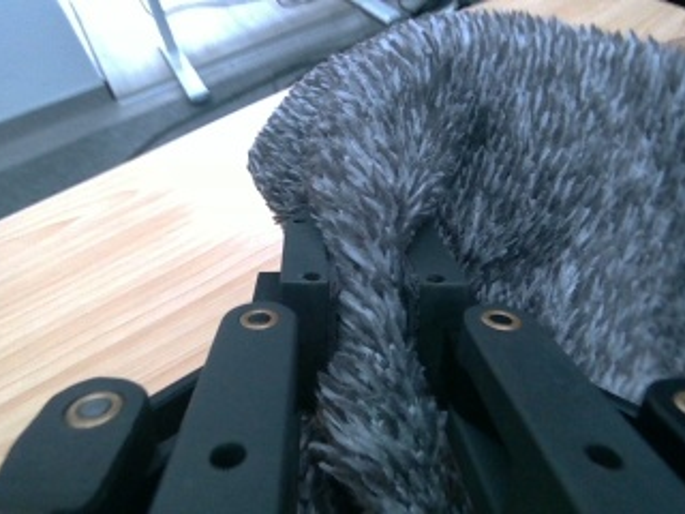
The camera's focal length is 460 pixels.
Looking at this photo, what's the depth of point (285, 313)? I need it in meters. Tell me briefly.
The camera is 0.08 m from point (285, 313).
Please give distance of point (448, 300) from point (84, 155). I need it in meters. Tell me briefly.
The distance is about 1.53 m.
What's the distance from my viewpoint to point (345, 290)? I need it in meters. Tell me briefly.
0.09 m, roughly.
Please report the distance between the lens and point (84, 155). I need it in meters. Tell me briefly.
1.35 m.
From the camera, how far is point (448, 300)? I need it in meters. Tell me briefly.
Point (448, 300) sits about 0.09 m away.
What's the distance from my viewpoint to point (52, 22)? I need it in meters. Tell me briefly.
About 1.38 m.
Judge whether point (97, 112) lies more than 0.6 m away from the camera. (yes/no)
yes
